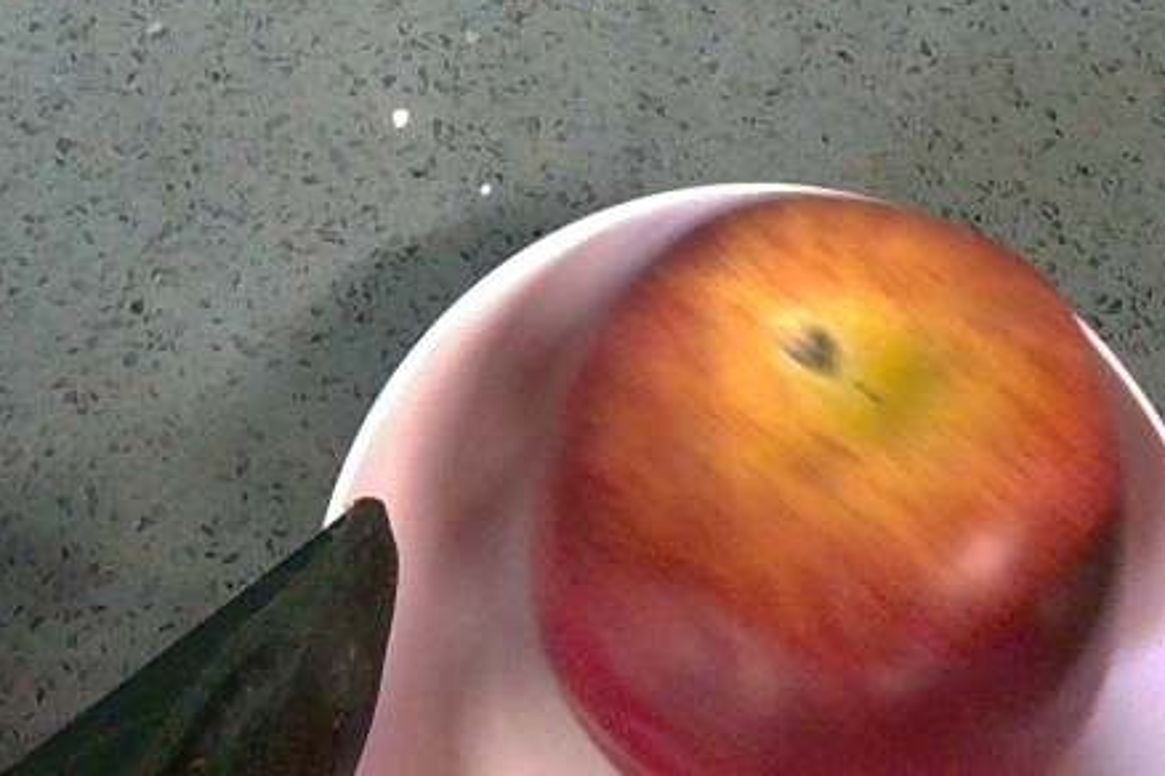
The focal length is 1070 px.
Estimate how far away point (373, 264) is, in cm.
18.4
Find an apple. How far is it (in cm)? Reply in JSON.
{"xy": [831, 506], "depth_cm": 9.9}
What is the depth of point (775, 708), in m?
0.10
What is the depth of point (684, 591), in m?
0.10
